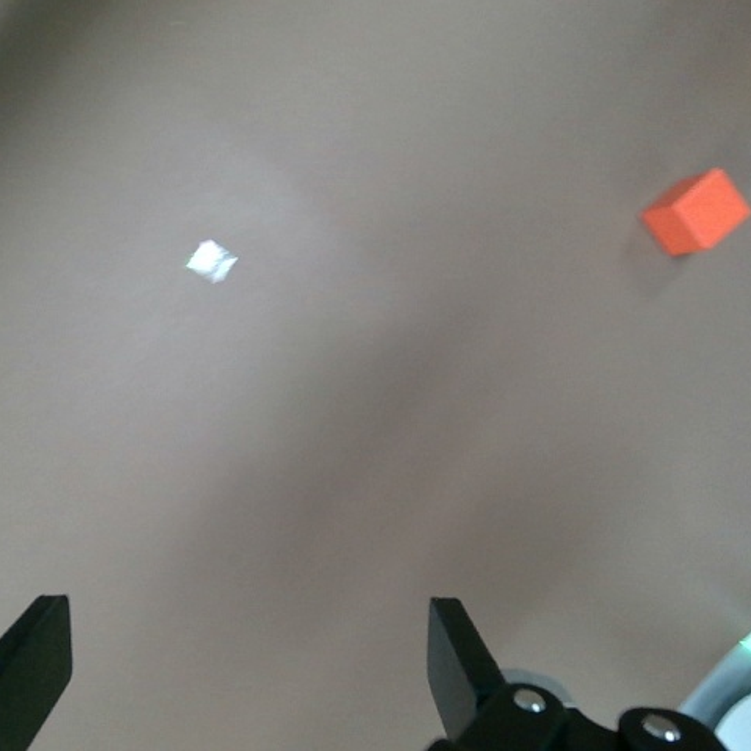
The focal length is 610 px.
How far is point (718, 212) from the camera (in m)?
0.504
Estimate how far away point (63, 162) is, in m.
0.514
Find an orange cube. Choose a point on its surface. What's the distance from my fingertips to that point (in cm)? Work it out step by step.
Where the fingertips would meet: pixel (252, 611), depth ≈ 16.4 cm
Orange cube: pixel (701, 209), depth ≈ 50.4 cm
Forward = object depth − fingertip depth = 50.4 − 16.4 = 34.0 cm
Right of the fingertips ≈ 35.5 cm
Down from the fingertips ≈ -20.7 cm
Straight-line distance = √(forward² + right² + down²) = √(34.0² + 35.5² + (-20.7)²) = 53.3 cm
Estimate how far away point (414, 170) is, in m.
0.535
